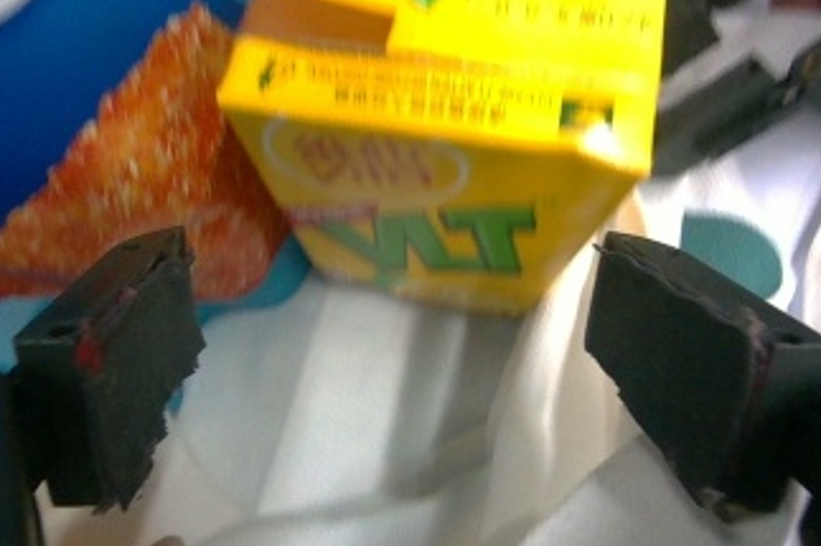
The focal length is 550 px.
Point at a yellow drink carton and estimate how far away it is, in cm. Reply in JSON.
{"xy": [441, 87], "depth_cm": 7.9}
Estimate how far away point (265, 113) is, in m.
0.08
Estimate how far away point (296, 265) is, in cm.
16.9
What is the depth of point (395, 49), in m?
0.08
